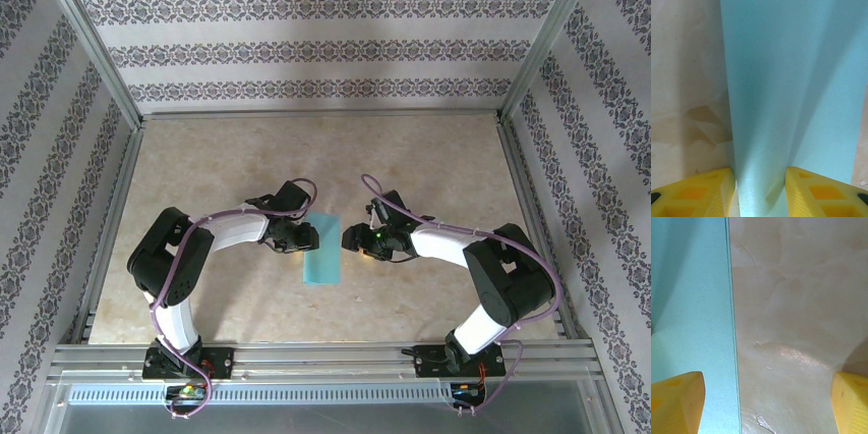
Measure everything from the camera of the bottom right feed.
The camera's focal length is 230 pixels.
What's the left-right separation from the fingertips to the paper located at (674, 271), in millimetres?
56 mm to the left, approximately.
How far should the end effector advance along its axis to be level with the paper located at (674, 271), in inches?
About 2.4 in.
